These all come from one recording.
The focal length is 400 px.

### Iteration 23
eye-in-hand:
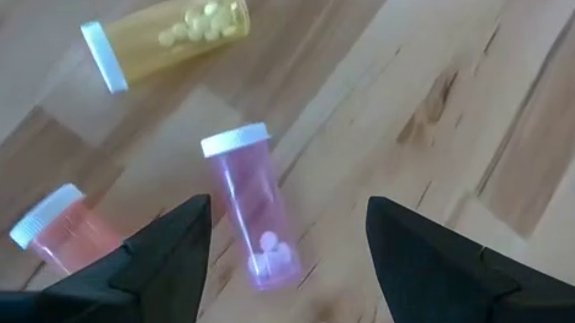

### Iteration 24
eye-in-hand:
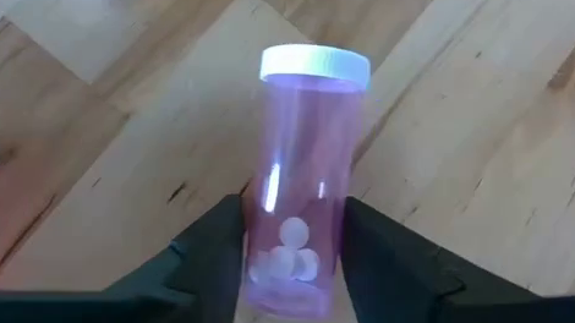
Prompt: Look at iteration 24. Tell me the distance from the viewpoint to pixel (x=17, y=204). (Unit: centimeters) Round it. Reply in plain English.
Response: Measured from the camera, pixel (x=17, y=204) is 10 centimeters away.

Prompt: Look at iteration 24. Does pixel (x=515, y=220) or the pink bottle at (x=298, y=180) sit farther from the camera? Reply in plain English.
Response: Ranking pixel (x=515, y=220) and the pink bottle at (x=298, y=180) by depth, the farther comes out as pixel (x=515, y=220).


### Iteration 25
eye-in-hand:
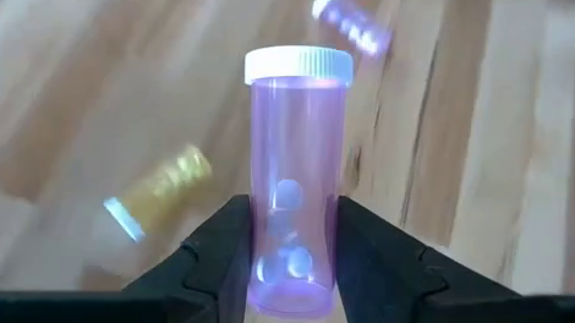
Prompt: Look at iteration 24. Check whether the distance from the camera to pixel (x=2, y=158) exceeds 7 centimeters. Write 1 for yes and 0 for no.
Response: 1

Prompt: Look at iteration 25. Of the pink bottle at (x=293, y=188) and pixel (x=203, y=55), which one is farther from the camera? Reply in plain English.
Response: Of the pair pixel (x=203, y=55) and the pink bottle at (x=293, y=188), the one farther out is pixel (x=203, y=55).


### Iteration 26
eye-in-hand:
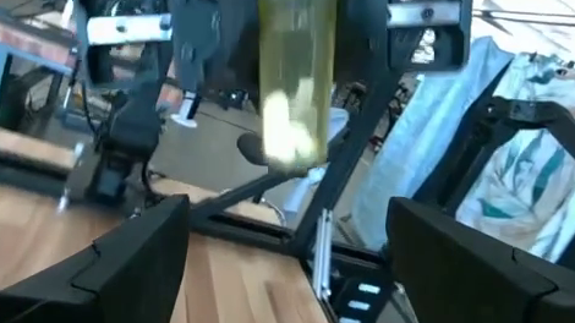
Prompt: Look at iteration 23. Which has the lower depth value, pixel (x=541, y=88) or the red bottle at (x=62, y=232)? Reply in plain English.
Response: Of pixel (x=541, y=88) and the red bottle at (x=62, y=232), nearest the camera position is the red bottle at (x=62, y=232).

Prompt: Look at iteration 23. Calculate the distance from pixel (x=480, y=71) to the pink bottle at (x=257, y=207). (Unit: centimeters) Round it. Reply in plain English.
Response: The actual distance between pixel (x=480, y=71) and the pink bottle at (x=257, y=207) is close to 13 centimeters.


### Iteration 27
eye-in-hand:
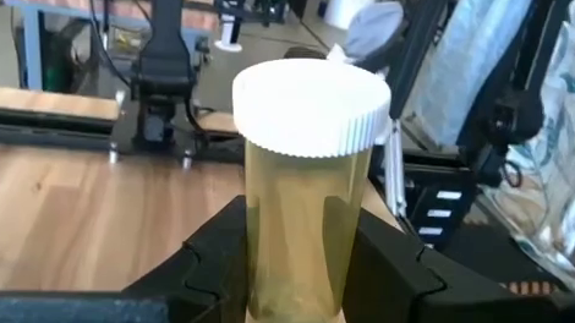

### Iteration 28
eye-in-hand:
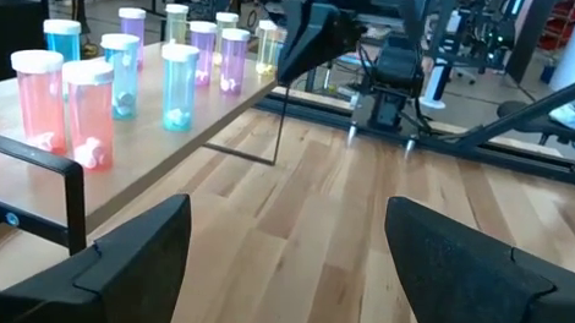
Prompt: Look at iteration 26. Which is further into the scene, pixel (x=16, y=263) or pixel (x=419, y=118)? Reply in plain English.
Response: Depth comparison of pixel (x=16, y=263) and pixel (x=419, y=118): the farther is pixel (x=419, y=118).

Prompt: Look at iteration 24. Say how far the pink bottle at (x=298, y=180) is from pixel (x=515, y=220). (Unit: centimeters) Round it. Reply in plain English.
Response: Pixel (x=515, y=220) lies at a distance from the pink bottle at (x=298, y=180) of about 7 centimeters.

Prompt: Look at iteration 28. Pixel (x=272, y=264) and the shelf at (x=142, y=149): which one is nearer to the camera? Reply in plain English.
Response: Of pixel (x=272, y=264) and the shelf at (x=142, y=149), the shallower in depth is the shelf at (x=142, y=149).

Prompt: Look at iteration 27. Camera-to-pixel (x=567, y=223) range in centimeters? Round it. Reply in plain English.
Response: As far as I can tell, pixel (x=567, y=223) is 224 centimeters from the camera.

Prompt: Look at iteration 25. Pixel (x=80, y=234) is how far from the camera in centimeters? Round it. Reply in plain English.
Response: The depth of pixel (x=80, y=234) is 23 centimeters.

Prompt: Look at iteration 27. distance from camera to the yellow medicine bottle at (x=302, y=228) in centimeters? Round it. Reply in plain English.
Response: The yellow medicine bottle at (x=302, y=228) lies at roughly 8 centimeters from the camera.

